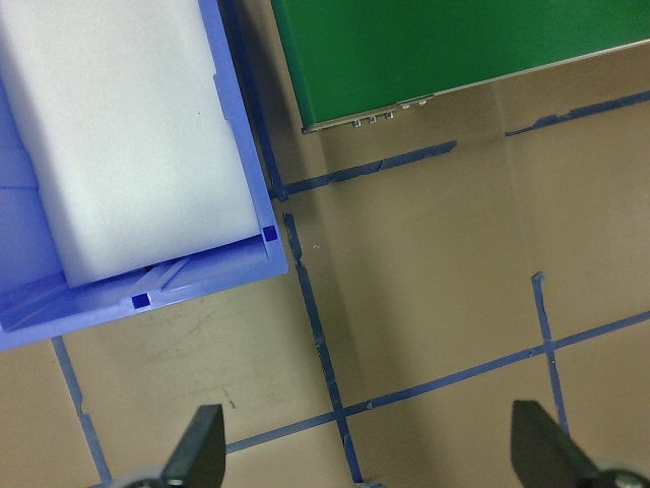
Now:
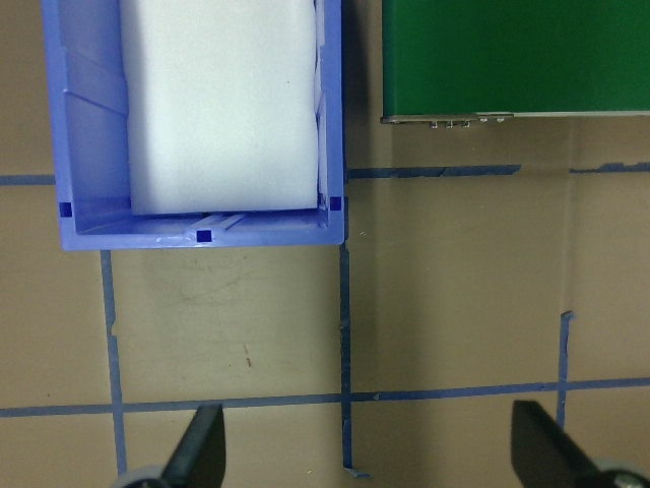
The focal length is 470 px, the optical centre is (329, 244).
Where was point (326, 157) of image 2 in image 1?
[249, 187]
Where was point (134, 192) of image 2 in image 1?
[66, 265]
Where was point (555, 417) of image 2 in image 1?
[549, 379]
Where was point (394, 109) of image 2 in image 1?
[312, 117]
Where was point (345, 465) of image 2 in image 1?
[355, 480]
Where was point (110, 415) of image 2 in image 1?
out of view
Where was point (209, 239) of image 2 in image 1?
[147, 302]
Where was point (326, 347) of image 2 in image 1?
[307, 369]
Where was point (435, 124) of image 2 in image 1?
[358, 123]
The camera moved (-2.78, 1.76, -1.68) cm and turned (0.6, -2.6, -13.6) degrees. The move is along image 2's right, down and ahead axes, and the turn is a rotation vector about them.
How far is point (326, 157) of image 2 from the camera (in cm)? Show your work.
Same point in image 1: (249, 187)
Lens distortion: small
With the camera's turn undone = (249, 187) rotated by (-0.6, 2.6, 13.6) degrees = (286, 178)
Shift in x = 286 - 326 = -40 px
Pixels from centre = 286 - 329 = -43 px
Depth = (focal length * move right - pixels from centre * move ahead) / shift = (470 * (-2.78) - (-43) * (-1.68)) / (-40) = (-1306.6 - 72.24) / (-40) = -1378.84 / (-40) = 34.5 cm
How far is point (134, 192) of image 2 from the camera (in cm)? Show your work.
Same point in image 1: (66, 265)
Lens distortion: small
With the camera's turn undone = (66, 265) rotated by (-0.6, 2.6, 13.6) degrees = (95, 211)
Shift in x = 95 - 134 = -39 px
Pixels from centre = 95 - 329 = -234 px
Depth = (focal length * move right - pixels from centre * move ahead) / shift = (470 * (-2.78) - (-234) * (-1.68)) / (-39) = (-1306.6 - 393.12) / (-39) = -1699.72 / (-39) = 43.6 cm
